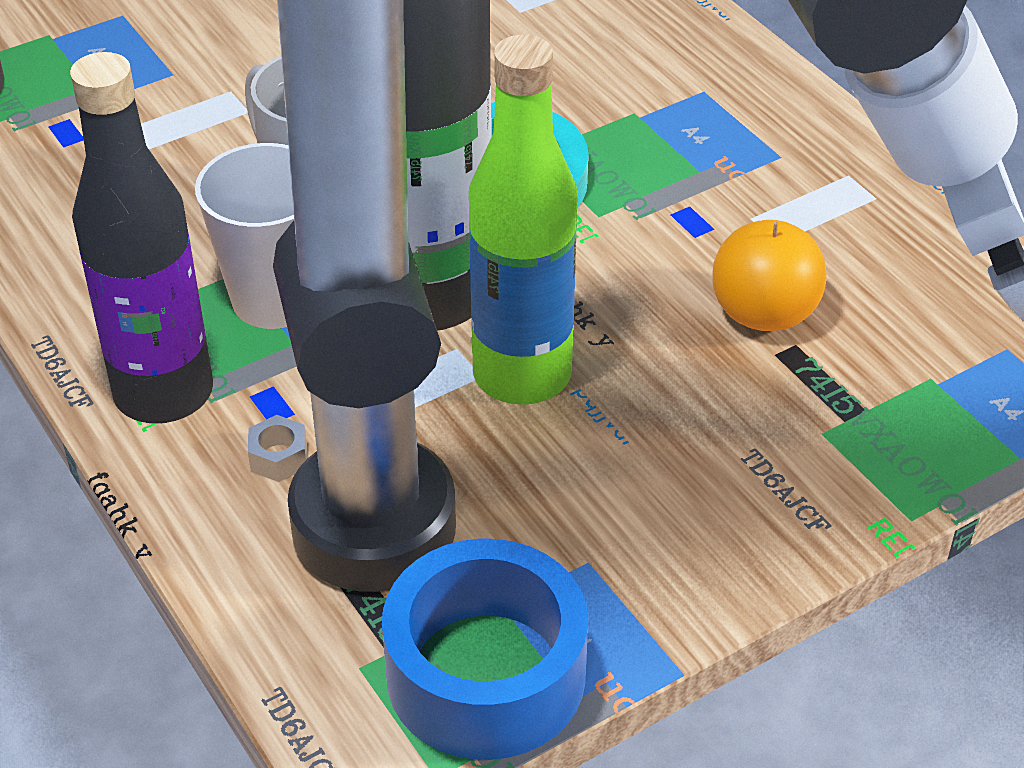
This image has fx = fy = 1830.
**what is distance of the bottle at pixel (136, 254) to the camera
(A) 1657 mm (B) 982 mm**
(B)

**I want to know how far point (408, 399) is from the bottle at pixel (136, 254).
(A) 176 mm (B) 122 mm**
(A)

**Order the cup at pixel (243, 246) and point (413, 728) by distance to the camera: which is closest?
(A) the cup at pixel (243, 246) (B) point (413, 728)**
(B)

**Which object, point (727, 250) or point (787, 22), has more distance to the camera?
(A) point (727, 250) (B) point (787, 22)**
(B)

**Let me check the distance from point (787, 22) to the cup at pixel (243, 246).
(A) 1477 mm (B) 689 mm (C) 3167 mm (D) 321 mm**
(A)

**farther from camera: point (684, 173) or point (408, 399)?
(A) point (684, 173) (B) point (408, 399)**
(A)

**Which is further into the scene, point (592, 216) or point (475, 226)?
(A) point (592, 216) (B) point (475, 226)**
(A)

